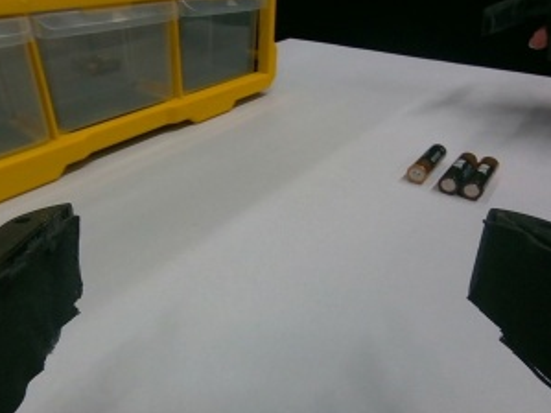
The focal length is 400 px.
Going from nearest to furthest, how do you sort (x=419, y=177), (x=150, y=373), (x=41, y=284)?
(x=41, y=284)
(x=150, y=373)
(x=419, y=177)

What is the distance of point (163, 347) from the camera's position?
0.539 ft

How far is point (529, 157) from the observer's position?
1.141 feet

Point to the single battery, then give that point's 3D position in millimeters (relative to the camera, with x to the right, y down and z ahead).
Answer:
(428, 163), at (111, -32, 304)

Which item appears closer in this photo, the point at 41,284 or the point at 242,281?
the point at 41,284

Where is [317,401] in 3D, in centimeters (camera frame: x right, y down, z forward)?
(1.6, 7.3, 15.2)

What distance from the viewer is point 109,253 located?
210 millimetres

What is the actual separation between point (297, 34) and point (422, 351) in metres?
0.74

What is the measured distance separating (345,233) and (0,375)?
20.2 cm

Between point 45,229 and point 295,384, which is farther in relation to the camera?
point 295,384

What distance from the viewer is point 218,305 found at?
7.36 inches

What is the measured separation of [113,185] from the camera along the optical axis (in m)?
0.27

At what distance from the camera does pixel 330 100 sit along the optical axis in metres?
0.45

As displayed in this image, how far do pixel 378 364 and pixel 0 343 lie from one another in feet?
0.47

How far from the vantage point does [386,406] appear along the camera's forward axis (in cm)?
15.2

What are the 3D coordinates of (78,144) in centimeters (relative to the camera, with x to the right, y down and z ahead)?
(-14.4, -4.5, 27.8)

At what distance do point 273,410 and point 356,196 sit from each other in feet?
0.54

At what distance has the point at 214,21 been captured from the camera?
0.36 meters
